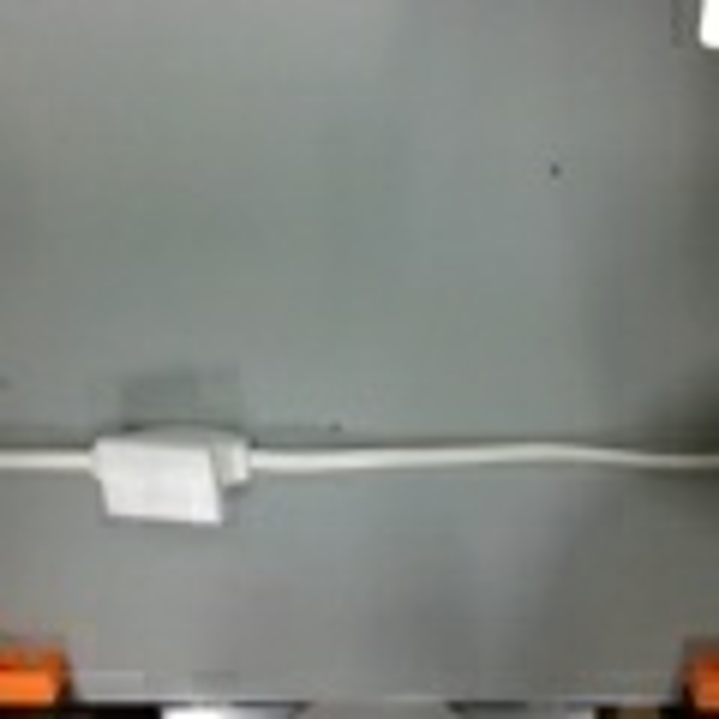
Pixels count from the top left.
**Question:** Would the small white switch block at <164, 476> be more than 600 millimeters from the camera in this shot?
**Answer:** no

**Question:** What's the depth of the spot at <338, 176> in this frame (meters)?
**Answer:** 0.309 meters

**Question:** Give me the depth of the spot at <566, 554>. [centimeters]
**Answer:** 36.6 centimeters

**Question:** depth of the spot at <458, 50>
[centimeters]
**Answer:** 29.3 centimeters

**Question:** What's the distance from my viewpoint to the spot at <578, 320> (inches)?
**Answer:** 12.9 inches

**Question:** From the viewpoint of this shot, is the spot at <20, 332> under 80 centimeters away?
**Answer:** yes

